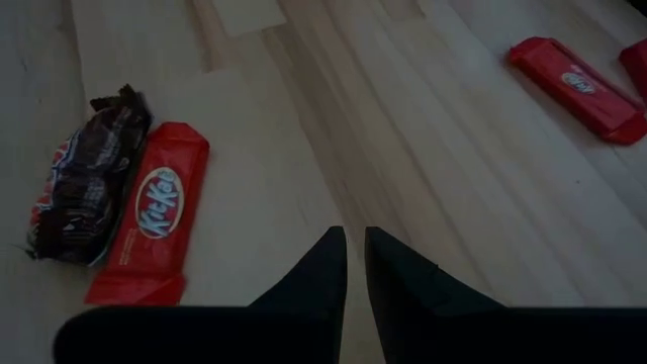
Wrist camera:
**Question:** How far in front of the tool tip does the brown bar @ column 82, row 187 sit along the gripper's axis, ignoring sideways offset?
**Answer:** about 0.042 meters

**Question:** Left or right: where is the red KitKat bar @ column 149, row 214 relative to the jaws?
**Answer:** left

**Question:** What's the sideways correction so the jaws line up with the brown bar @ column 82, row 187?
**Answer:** left 0.121 meters

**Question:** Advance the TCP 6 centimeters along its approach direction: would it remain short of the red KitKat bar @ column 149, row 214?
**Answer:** nope

